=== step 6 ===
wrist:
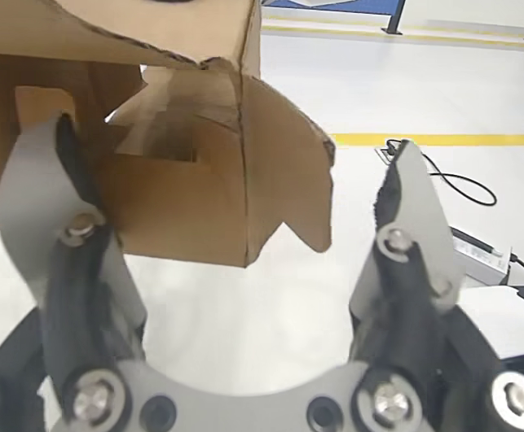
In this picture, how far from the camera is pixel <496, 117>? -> about 2.06 m
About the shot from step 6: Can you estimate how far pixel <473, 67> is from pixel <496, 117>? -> about 0.83 m
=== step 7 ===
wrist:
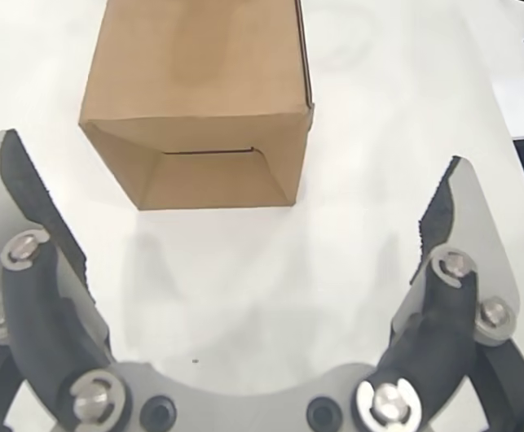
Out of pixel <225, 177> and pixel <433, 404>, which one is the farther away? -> pixel <225, 177>
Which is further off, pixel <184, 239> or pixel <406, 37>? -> pixel <406, 37>
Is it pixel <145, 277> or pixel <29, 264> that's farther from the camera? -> pixel <145, 277>
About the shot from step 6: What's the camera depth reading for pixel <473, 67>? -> about 2.65 m
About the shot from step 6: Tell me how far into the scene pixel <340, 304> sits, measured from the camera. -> about 0.33 m
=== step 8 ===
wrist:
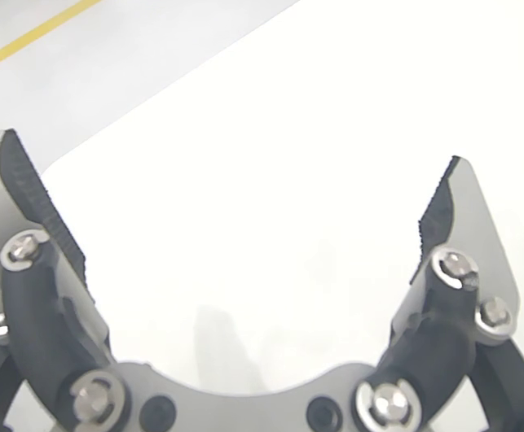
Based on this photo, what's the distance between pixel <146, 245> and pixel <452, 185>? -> about 0.22 m
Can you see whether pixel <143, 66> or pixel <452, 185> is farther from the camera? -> pixel <143, 66>
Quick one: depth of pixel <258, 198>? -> about 0.28 m
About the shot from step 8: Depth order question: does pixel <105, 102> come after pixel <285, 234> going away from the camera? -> yes
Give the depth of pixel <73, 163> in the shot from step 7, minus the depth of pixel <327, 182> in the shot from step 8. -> -0.07 m
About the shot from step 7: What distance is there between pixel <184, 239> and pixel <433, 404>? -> about 0.15 m
